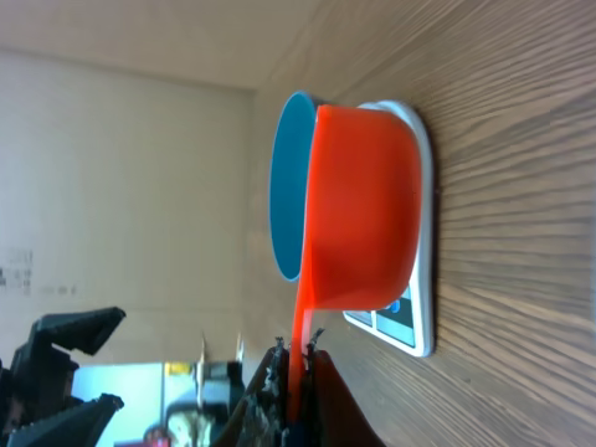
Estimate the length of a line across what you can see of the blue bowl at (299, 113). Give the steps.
Real size ≈ 16.8 cm
Opposite edges: (279, 271), (299, 92)
Apparent size = sqrt((299 - 279)^2 + (271 - 92)^2) = 180 px
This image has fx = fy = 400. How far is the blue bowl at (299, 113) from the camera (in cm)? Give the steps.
Distance from the camera = focal length * real size / apparent size = 400 * 16.8 / 180 = 37.3 cm
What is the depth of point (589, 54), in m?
0.210
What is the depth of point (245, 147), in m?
1.120
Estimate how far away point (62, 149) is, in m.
0.993
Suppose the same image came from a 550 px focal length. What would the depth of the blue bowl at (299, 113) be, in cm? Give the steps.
Distance from the camera = focal length * real size / apparent size = 550 * 16.8 / 180 = 51.3 cm
